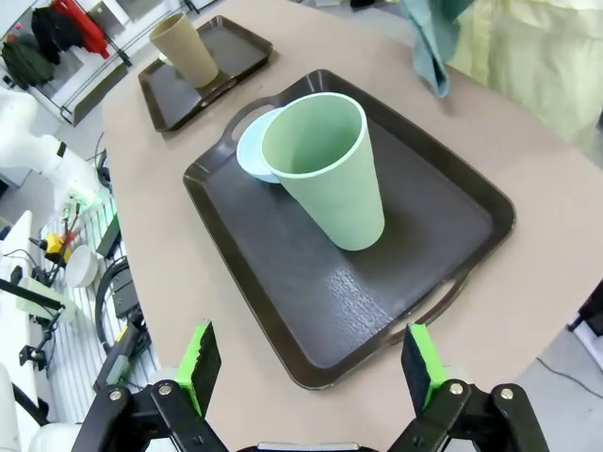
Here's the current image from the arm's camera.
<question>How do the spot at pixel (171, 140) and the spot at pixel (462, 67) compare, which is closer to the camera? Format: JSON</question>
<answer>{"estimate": "spot at pixel (462, 67)"}</answer>
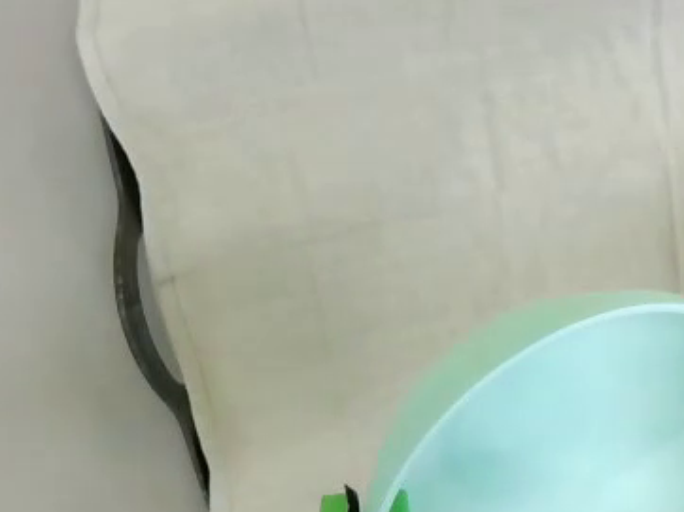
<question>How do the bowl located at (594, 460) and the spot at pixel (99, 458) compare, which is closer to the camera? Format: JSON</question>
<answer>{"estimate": "bowl located at (594, 460)"}</answer>
